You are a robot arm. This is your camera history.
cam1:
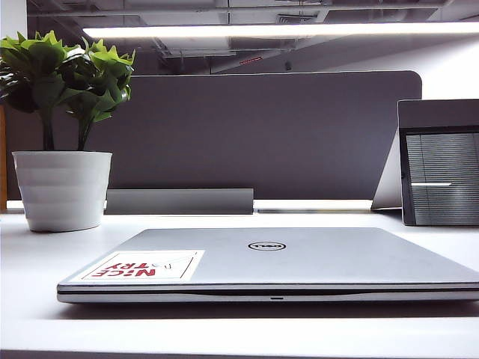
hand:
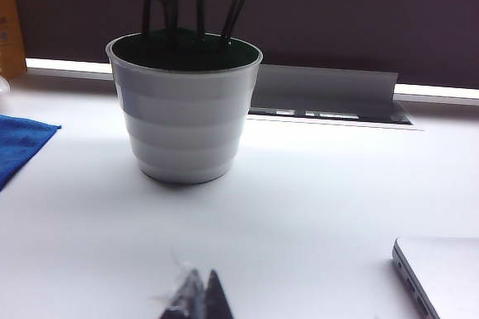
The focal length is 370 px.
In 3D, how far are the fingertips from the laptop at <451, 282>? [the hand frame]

About 10.1 inches.

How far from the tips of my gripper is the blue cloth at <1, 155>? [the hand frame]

About 16.1 inches.

